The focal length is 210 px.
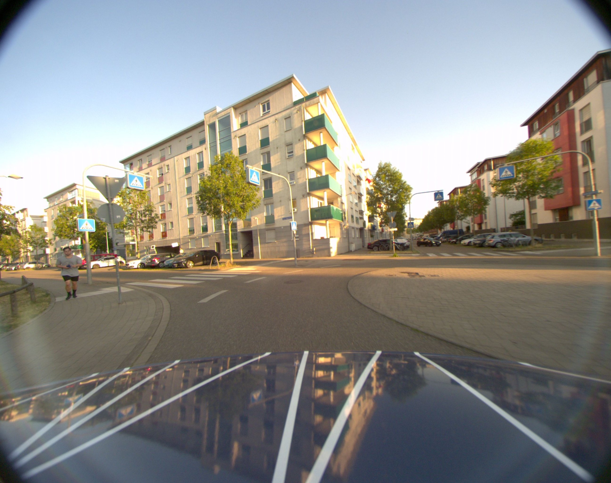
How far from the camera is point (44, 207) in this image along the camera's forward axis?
68.8 m

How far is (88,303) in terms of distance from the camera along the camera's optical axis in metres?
7.17

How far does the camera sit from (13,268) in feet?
145

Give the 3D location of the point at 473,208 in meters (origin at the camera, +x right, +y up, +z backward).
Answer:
(25.43, 5.38, -32.68)

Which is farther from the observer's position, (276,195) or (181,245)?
(181,245)

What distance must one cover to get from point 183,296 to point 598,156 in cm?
3079

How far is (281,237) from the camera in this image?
74.5 ft

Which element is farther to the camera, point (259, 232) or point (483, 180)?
point (483, 180)

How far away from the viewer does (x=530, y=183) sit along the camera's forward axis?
1585cm

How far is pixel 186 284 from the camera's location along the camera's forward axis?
1008 centimetres

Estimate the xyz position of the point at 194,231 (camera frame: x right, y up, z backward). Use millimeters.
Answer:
(-15283, 1767, -29298)

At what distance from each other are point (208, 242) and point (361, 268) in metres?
22.7

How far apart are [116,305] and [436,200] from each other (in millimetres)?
24390

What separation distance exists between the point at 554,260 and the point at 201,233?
107 ft

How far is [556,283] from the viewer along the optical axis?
20.7 ft

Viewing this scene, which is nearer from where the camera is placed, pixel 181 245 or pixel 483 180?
pixel 181 245

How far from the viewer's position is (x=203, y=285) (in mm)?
9619

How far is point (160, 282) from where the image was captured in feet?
36.3

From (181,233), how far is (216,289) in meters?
26.7

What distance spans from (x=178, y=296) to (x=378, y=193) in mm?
18793

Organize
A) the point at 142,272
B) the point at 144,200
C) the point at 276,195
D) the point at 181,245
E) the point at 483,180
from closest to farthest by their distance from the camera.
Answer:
the point at 142,272, the point at 276,195, the point at 144,200, the point at 181,245, the point at 483,180

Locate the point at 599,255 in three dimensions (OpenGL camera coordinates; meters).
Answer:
(16.87, -0.66, -12.35)

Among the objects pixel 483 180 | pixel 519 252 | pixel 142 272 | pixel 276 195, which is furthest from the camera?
pixel 483 180
